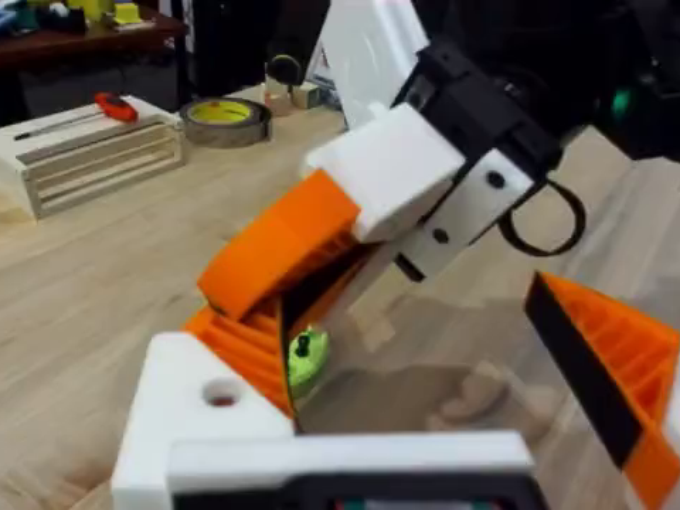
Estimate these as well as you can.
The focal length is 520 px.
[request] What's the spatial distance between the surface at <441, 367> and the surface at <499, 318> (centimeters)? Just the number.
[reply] 8.1
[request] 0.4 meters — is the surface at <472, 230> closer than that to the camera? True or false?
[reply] true
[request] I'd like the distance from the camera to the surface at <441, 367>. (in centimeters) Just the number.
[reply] 38.6
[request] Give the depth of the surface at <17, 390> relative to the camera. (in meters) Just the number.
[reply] 0.327
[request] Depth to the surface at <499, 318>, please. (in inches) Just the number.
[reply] 17.2
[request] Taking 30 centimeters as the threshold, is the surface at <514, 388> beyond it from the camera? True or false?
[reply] true
